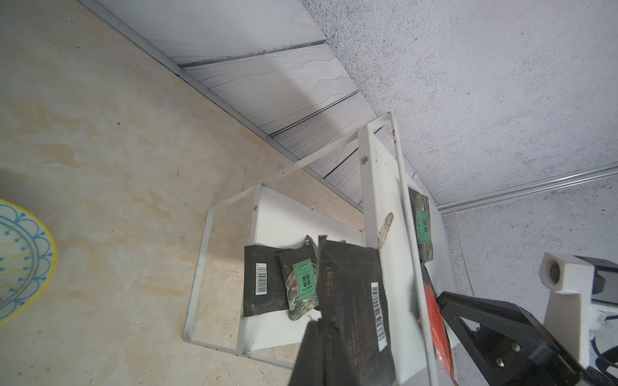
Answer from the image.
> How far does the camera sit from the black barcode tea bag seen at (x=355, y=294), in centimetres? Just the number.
12.8
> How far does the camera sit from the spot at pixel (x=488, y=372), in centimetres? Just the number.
20.9
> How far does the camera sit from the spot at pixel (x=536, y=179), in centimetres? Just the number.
70.2
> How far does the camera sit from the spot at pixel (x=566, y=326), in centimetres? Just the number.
19.1
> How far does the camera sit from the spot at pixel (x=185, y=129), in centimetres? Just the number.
40.5
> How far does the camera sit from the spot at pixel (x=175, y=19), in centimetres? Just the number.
33.9
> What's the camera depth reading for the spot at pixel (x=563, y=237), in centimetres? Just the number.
65.3
